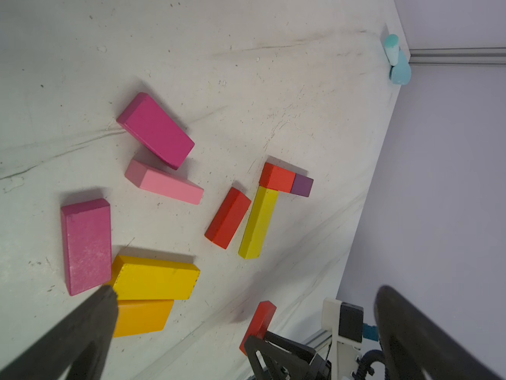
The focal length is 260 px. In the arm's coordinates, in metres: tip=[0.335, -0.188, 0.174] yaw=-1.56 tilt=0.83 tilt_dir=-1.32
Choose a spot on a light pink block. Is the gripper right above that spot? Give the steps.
Light pink block: at (145, 176)
Where the gripper would land: (100, 181)
Error right in the image ≈ 0.022 m
Error up in the image ≈ 0.005 m
Image right, in the arm's axes = (cos(yaw), sin(yaw)) = (cos(-1.56), sin(-1.56)) = (0.011, -1.000)
Image up, in the arm's axes = (-sin(yaw), cos(yaw)) = (1.000, 0.011)
Move = error right * image right + error up * image up = 0.022 * (0.011, -1.000) + 0.005 * (1.000, 0.011) = (0.005, -0.022) m
Goal = tip + move = (0.335, -0.188) + (0.005, -0.022) = (0.340, -0.210) m
Distance to move = sqrt(0.005^2 + (-0.022)^2) = 0.023 m
Lined up (within 0.02 m)? 0.023 >= 0.02, so no
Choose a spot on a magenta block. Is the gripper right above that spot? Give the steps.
Magenta block: at (84, 218)
Where the gripper would land: (100, 181)
Error right in the image ≈ -0.017 m
Error up in the image ≈ -0.017 m
Image right, in the arm's axes = (cos(yaw), sin(yaw)) = (cos(-1.56), sin(-1.56)) = (0.011, -1.000)
Image up, in the arm's axes = (-sin(yaw), cos(yaw)) = (1.000, 0.011)
Move = error right * image right + error up * image up = -0.017 * (0.011, -1.000) + (-0.017) * (1.000, 0.011) = (-0.017, 0.017) m
Goal = tip + move = (0.335, -0.188) + (-0.017, 0.017) = (0.318, -0.171) m
Distance to move = sqrt((-0.017)^2 + 0.017^2) = 0.024 m
Lined up (within 0.02 m)? 0.024 >= 0.02, so no
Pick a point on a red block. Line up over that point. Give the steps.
Red block: at (228, 220)
Where the gripper would land: (100, 181)
Error right in the image ≈ 0.115 m
Error up in the image ≈ -0.075 m
Image right, in the arm's axes = (cos(yaw), sin(yaw)) = (cos(-1.56), sin(-1.56)) = (0.011, -1.000)
Image up, in the arm's axes = (-sin(yaw), cos(yaw)) = (1.000, 0.011)
Move = error right * image right + error up * image up = 0.115 * (0.011, -1.000) + (-0.075) * (1.000, 0.011) = (-0.074, -0.116) m
Goal = tip + move = (0.335, -0.188) + (-0.074, -0.116) = (0.261, -0.304) m
Distance to move = sqrt((-0.074)^2 + (-0.116)^2) = 0.138 m
Lined up before the move (within 0.02 m)? 0.138 >= 0.02, so no
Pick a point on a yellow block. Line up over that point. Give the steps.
Yellow block: at (266, 197)
Where the gripper would land: (100, 181)
Error right in the image ≈ 0.183 m
Error up in the image ≈ -0.073 m
Image right, in the arm's axes = (cos(yaw), sin(yaw)) = (cos(-1.56), sin(-1.56)) = (0.011, -1.000)
Image up, in the arm's axes = (-sin(yaw), cos(yaw)) = (1.000, 0.011)
Move = error right * image right + error up * image up = 0.183 * (0.011, -1.000) + (-0.073) * (1.000, 0.011) = (-0.071, -0.184) m
Goal = tip + move = (0.335, -0.188) + (-0.071, -0.184) = (0.264, -0.372) m
Distance to move = sqrt((-0.071)^2 + (-0.184)^2) = 0.197 m
Lined up before the move (within 0.02 m)? 0.197 >= 0.02, so no
